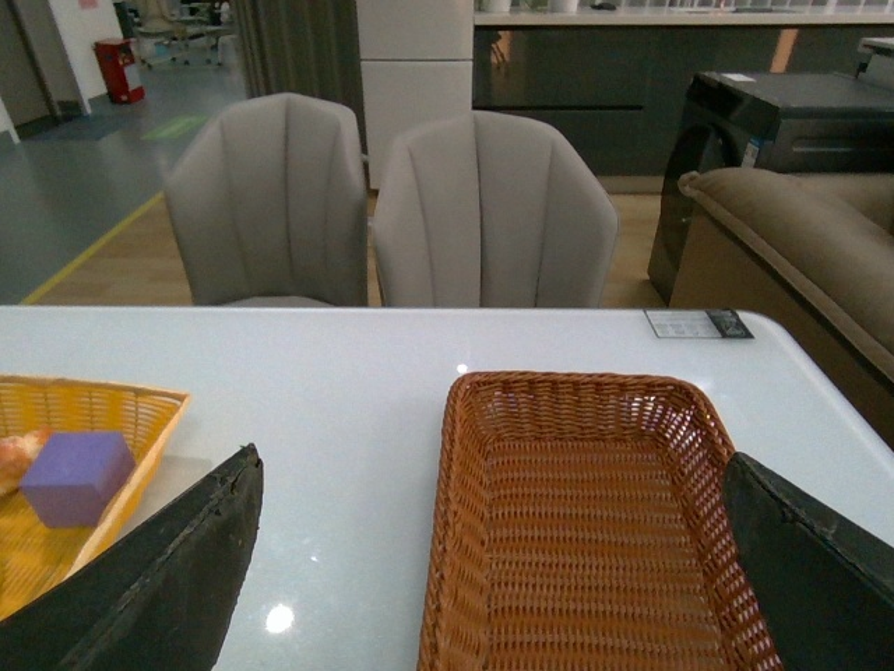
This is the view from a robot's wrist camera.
Is the basket at (x=584, y=545) right of the gripper or left of it?
right
How much approach distance remains between the fingertips and the basket at (x=584, y=545) in centimetres?
24.6
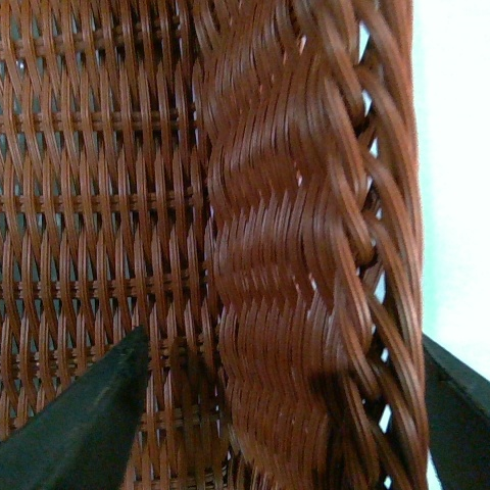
Is the basket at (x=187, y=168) right of the gripper or left of it?
left
How much approach distance remains between the fingertips and the basket in centimetres?
5.2
